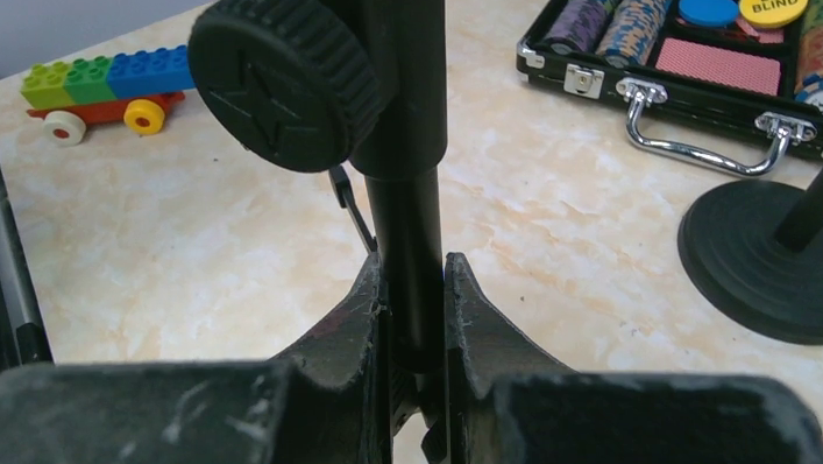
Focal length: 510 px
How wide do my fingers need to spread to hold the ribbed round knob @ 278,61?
2.5 cm
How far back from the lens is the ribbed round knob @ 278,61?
6.3 cm
